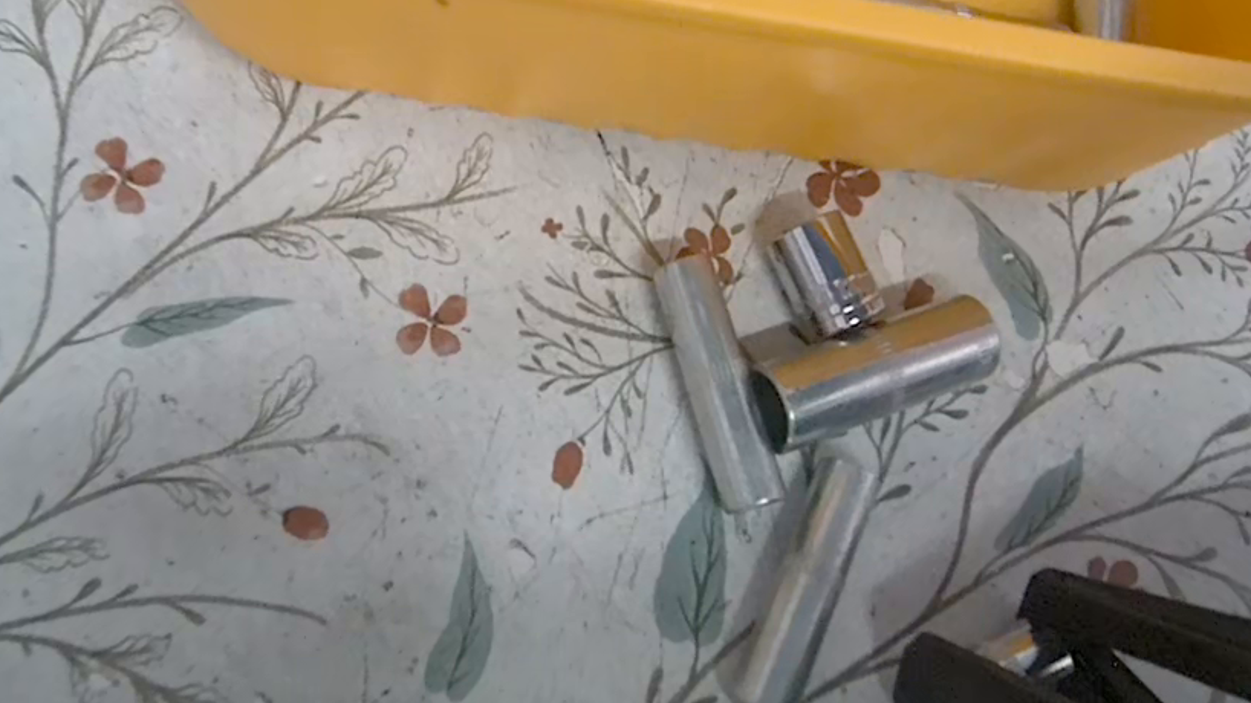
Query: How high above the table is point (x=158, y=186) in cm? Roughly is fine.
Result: 0cm
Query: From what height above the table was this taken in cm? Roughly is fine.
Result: 19cm
